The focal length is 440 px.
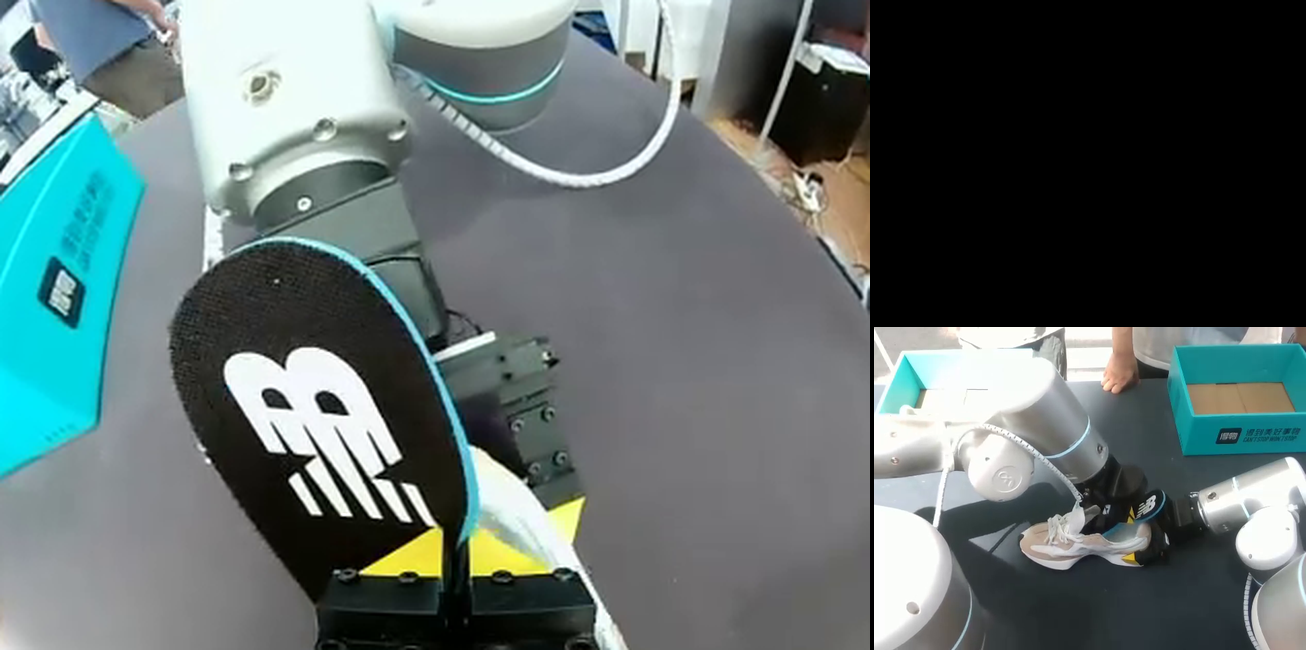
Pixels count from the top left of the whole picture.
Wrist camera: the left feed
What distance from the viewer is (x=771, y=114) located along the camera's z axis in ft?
3.68

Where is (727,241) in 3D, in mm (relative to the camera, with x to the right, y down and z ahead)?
(226, -71, 282)

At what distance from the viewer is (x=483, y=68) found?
0.20 m

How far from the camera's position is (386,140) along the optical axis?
0.531 ft

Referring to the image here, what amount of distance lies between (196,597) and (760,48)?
2203 mm

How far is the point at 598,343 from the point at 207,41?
10.50 inches

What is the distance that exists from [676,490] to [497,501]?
141 millimetres

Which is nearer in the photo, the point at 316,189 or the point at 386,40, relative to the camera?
the point at 316,189

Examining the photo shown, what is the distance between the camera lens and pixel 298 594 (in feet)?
0.68

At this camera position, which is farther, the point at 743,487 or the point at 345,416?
the point at 743,487

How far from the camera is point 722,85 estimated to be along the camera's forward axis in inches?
52.60

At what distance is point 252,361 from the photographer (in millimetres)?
102

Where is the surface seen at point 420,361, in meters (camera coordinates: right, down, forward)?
(-0.003, 0.008, 0.096)

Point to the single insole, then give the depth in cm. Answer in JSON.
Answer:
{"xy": [328, 436], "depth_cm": 10.5}

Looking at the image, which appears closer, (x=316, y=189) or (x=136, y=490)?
(x=316, y=189)

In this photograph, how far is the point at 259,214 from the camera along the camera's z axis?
0.16 meters

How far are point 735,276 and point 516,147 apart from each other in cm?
21.8

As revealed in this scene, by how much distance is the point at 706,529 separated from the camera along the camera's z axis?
7.33 inches
